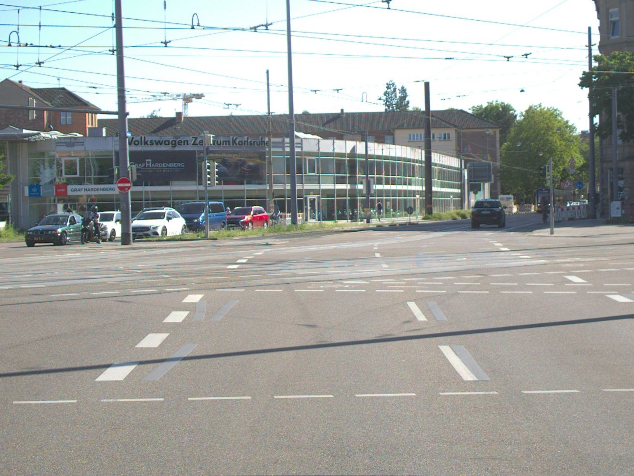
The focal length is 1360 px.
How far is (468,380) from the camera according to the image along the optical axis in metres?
12.5

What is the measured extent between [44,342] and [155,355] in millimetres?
2034

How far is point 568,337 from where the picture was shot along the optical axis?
53.0 ft

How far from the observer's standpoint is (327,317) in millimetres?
18867

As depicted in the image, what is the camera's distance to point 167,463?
8317mm

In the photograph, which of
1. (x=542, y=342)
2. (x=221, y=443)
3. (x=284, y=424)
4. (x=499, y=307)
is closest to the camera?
(x=221, y=443)

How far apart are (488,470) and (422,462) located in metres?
0.47

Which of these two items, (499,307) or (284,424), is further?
(499,307)

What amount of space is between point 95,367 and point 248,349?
2131 mm

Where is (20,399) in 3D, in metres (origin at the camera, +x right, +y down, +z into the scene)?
(-2.47, 1.34, 11.30)

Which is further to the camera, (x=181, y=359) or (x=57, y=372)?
(x=181, y=359)

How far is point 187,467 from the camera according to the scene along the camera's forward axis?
8.15m

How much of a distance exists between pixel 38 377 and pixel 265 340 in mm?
3721

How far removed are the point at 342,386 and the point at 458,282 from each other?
13.4 meters

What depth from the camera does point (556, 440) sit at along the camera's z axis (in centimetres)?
922

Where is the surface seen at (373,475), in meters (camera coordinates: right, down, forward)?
(0.33, 1.38, 7.93)

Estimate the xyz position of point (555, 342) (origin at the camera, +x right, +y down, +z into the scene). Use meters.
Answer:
(2.75, 1.20, 15.69)

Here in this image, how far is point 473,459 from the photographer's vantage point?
843 cm

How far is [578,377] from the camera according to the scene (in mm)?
12681

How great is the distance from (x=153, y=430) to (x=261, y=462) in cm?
141

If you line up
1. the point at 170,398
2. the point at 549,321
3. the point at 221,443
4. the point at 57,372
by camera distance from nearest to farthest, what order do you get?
the point at 221,443
the point at 170,398
the point at 57,372
the point at 549,321

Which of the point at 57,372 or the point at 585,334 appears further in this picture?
the point at 585,334

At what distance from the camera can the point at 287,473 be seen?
7918 millimetres
